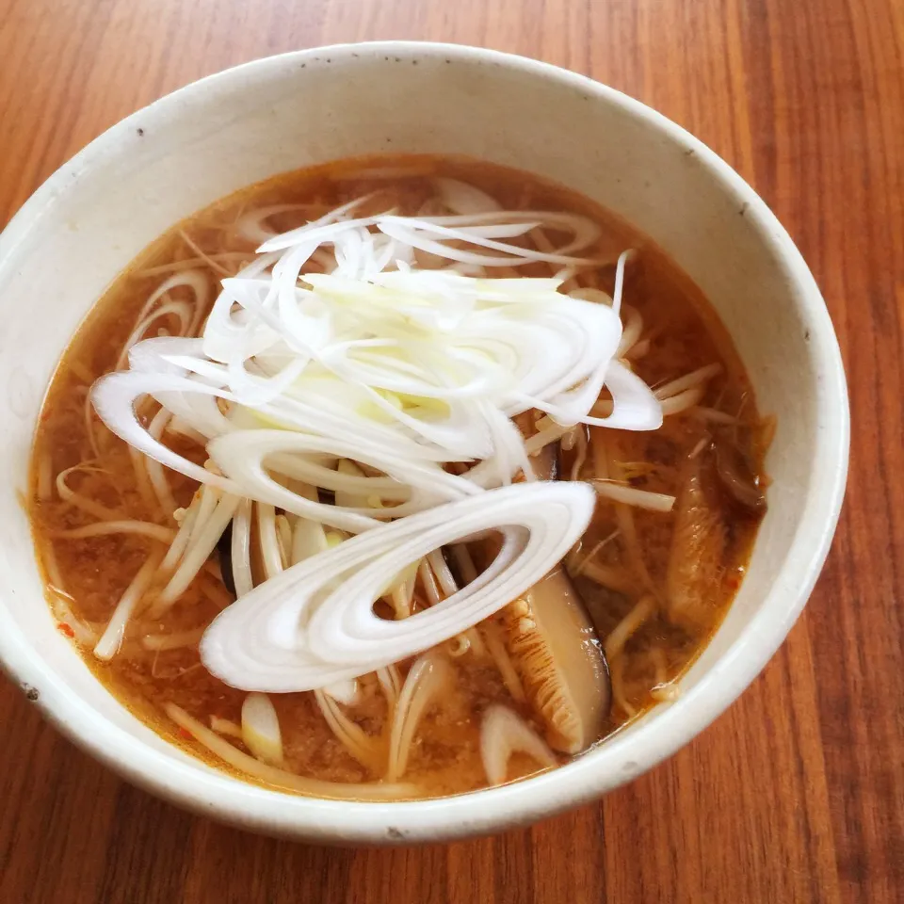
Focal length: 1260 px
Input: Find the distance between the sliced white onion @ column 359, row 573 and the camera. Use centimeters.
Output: 21.1
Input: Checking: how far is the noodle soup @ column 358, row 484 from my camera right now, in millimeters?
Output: 220
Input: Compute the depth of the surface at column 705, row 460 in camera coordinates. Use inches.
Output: 9.1
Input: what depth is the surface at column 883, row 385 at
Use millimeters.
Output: 250
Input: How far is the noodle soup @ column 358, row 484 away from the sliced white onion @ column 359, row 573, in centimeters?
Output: 1.7
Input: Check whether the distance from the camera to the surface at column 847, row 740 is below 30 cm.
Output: yes
